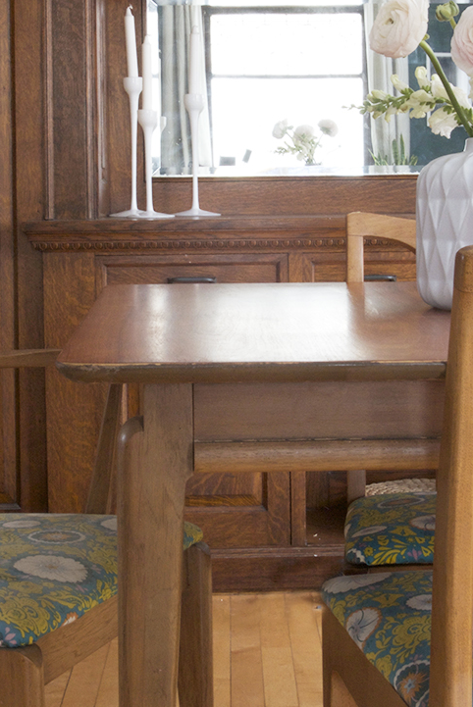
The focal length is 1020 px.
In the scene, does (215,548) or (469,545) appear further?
(215,548)

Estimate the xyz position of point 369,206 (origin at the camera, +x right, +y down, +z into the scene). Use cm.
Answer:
(38, -42, 287)

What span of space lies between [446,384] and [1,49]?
202cm

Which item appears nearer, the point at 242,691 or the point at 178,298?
the point at 178,298

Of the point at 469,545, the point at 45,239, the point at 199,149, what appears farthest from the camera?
the point at 199,149

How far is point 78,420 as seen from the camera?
247cm

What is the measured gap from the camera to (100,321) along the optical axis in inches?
50.5

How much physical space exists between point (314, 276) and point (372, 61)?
0.82 m

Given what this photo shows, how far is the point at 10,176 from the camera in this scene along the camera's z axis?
2.56 metres

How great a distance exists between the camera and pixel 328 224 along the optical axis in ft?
7.86

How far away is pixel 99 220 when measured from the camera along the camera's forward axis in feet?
7.87

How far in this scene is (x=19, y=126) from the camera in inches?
100

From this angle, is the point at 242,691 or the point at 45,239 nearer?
the point at 242,691

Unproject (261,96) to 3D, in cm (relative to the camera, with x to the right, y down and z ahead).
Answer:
(7, -74, 290)

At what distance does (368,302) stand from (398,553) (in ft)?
1.17

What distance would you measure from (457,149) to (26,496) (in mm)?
1513

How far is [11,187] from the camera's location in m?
2.57

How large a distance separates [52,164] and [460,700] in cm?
199

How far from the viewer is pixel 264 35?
287 centimetres

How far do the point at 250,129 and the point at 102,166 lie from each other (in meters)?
0.44

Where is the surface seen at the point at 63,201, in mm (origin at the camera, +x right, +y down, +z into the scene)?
(-445, -391, 2592)

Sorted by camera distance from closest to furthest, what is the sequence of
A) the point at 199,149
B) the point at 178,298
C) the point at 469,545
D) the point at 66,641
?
the point at 469,545 → the point at 66,641 → the point at 178,298 → the point at 199,149

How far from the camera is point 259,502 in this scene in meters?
2.53
